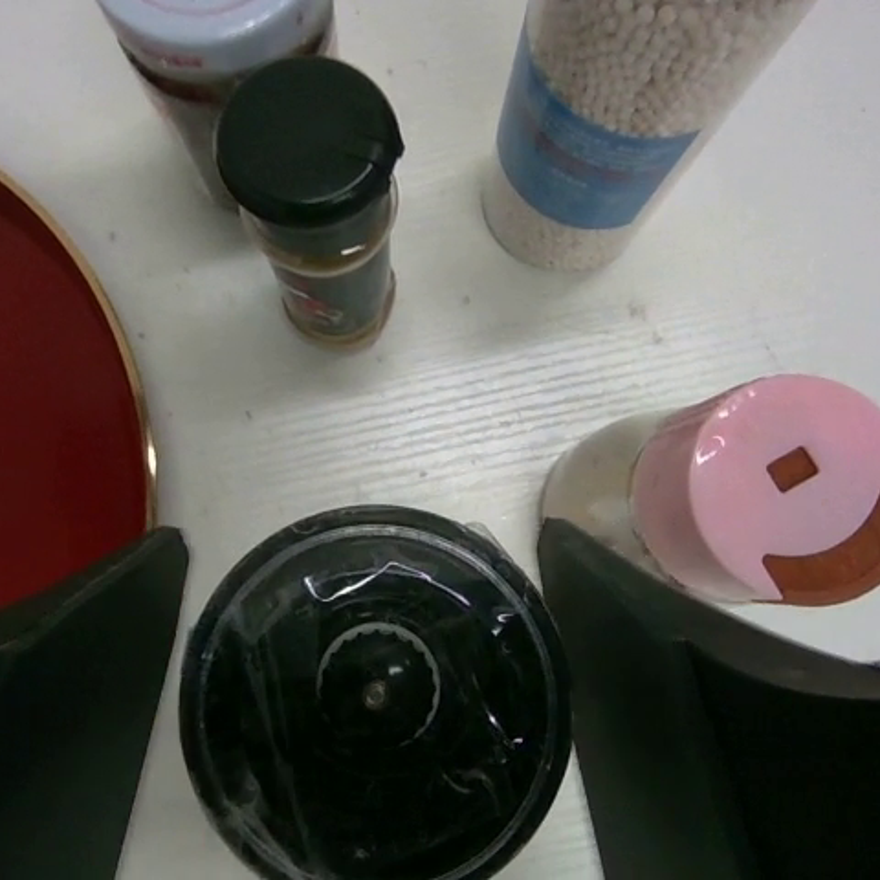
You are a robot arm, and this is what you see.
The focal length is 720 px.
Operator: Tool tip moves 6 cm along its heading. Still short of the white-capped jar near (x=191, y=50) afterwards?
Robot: Yes
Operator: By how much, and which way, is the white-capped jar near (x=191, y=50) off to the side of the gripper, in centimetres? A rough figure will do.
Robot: Left: 4 cm
